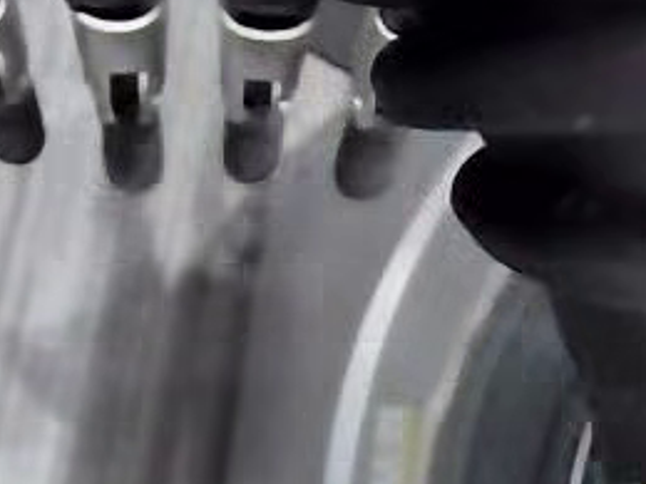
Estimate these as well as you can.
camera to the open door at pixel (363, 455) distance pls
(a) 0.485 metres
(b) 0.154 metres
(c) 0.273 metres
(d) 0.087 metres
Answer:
a
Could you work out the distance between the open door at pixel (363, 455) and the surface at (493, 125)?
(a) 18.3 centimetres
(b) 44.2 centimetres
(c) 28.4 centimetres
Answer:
b
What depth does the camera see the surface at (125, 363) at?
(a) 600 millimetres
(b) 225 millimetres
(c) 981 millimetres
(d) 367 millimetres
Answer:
a
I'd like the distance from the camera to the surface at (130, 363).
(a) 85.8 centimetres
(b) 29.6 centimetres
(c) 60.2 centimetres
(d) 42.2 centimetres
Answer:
c
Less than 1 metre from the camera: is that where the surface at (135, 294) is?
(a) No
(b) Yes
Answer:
b
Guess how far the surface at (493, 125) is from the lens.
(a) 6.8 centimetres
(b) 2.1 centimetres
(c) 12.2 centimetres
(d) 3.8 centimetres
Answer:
a
